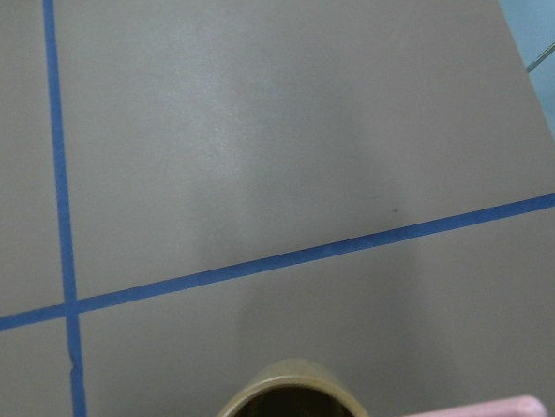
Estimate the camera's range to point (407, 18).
about 38.1 centimetres
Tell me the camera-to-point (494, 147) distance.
about 34.8 centimetres
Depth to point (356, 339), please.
about 31.8 centimetres
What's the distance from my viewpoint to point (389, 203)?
about 34.1 centimetres
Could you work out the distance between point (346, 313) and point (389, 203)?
about 9.2 centimetres
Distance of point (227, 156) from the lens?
about 35.7 centimetres
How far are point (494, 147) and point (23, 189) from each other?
about 38.5 centimetres
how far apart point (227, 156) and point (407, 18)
about 20.0 centimetres
